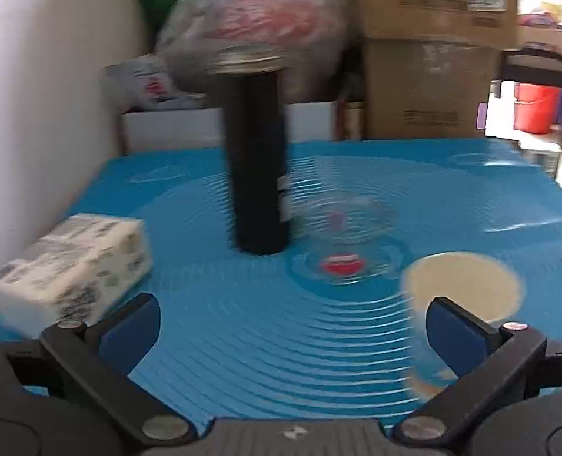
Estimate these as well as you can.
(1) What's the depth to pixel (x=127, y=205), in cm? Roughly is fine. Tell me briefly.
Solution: Pixel (x=127, y=205) has a depth from the camera of 54cm.
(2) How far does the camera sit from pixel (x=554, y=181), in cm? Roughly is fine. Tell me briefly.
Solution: Measured from the camera, pixel (x=554, y=181) is 54cm away.
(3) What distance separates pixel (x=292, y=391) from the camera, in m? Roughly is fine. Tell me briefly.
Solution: Pixel (x=292, y=391) has a depth from the camera of 0.28m.
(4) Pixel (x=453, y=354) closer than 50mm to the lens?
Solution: Nope
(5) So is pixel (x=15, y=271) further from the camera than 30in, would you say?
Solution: Nope
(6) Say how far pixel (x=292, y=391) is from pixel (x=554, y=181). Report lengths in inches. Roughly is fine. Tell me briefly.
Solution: As the crow flies, pixel (x=292, y=391) to pixel (x=554, y=181) is 19in.
